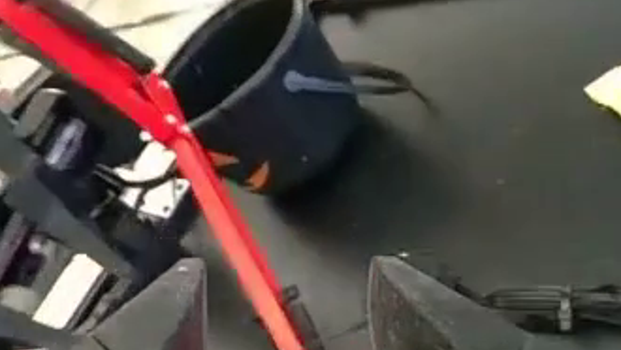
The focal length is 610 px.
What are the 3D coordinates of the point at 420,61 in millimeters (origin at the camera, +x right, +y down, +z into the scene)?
(103, -109, 603)

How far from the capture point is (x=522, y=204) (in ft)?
1.446

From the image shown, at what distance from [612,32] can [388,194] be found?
20.4 centimetres

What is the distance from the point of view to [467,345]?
7.6 cm

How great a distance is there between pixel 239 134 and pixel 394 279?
420mm

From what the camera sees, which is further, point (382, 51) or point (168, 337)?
point (382, 51)

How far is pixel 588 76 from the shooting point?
473 millimetres

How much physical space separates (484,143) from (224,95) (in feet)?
0.922

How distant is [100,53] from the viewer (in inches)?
12.06

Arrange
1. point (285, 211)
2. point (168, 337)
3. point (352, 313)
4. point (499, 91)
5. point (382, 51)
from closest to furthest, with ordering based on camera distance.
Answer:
point (168, 337) → point (352, 313) → point (499, 91) → point (285, 211) → point (382, 51)

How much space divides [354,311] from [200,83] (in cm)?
29.5

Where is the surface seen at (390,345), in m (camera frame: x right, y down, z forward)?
(0.012, 0.027, 0.097)

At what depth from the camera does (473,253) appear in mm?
440

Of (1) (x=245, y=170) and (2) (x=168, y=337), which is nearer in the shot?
(2) (x=168, y=337)

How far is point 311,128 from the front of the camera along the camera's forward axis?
0.528 m

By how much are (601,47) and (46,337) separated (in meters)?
0.433

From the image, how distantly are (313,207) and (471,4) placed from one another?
0.815 ft

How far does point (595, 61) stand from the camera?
0.477m

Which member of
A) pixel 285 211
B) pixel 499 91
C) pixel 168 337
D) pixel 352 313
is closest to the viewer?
pixel 168 337

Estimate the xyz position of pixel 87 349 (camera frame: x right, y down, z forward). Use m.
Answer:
(-0.025, 0.019, 0.065)

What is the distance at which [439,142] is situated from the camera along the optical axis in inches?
20.61

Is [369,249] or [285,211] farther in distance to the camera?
[285,211]

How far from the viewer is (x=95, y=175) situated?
33.8cm
